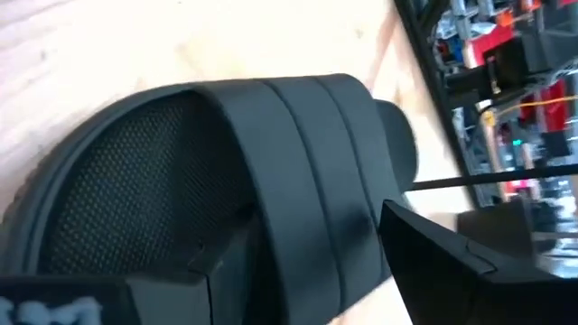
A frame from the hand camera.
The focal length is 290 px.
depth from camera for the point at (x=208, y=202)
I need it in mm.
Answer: 100 millimetres.
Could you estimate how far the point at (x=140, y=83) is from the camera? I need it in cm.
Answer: 11.1 centimetres.
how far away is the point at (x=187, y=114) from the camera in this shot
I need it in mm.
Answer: 97 millimetres.
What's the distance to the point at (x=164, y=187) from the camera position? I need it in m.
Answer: 0.093 metres.
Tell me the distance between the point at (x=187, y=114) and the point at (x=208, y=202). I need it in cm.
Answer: 3.1 centimetres.
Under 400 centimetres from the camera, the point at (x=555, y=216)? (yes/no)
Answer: Yes.
